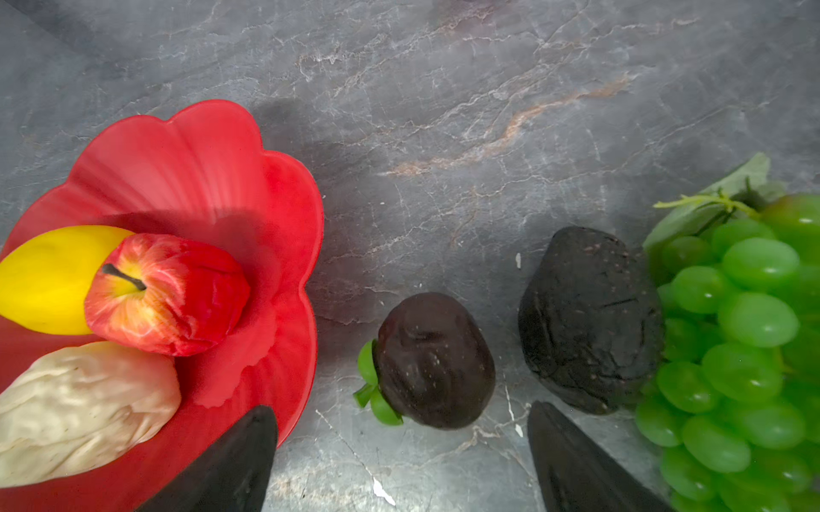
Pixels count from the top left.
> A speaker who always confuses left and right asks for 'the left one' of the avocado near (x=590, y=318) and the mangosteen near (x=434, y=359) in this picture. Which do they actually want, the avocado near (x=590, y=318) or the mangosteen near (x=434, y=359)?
the avocado
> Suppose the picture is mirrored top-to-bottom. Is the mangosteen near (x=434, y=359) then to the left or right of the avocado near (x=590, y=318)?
left
